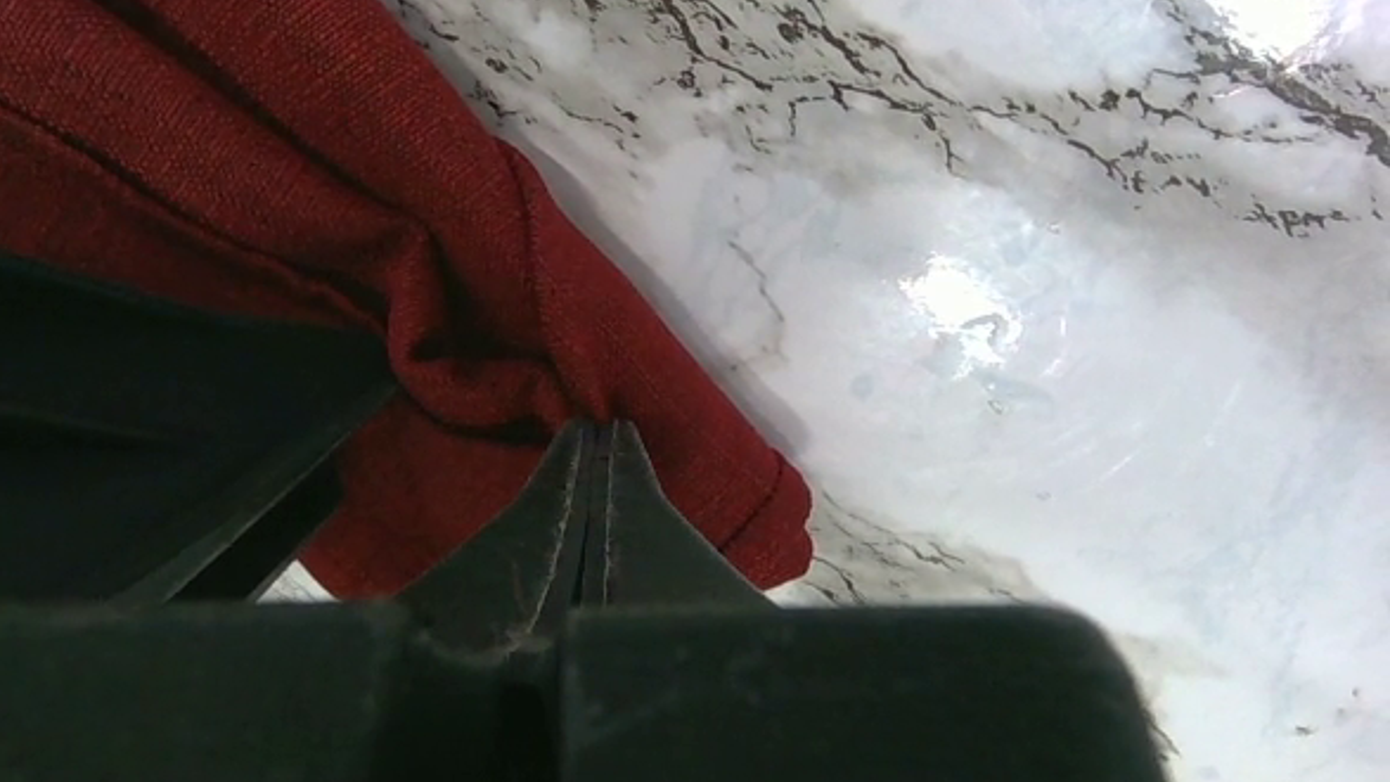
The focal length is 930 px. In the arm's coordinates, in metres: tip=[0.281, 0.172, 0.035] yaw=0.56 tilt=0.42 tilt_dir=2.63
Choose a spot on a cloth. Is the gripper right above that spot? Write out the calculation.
Cloth: pixel (145, 88)
Where the gripper would land: (630, 371)
Offset right in the image ≈ -0.071 m
Offset up in the image ≈ 0.053 m
Image right, in the arm's axes = (cos(yaw), sin(yaw)) = (cos(0.56), sin(0.56)) = (0.847, 0.531)
Image up, in the arm's axes = (-sin(yaw), cos(yaw)) = (-0.531, 0.847)
Move = offset right * image right + offset up * image up = -0.071 * (0.847, 0.531) + 0.053 * (-0.531, 0.847) = (-0.088, 0.007) m
New position = tip + move = (0.281, 0.172) + (-0.088, 0.007) = (0.193, 0.179) m
Length of the move = sqrt((-0.088)^2 + 0.007^2) = 0.088 m
Lined up (within 0.02 m)? 0.088 >= 0.02, so no
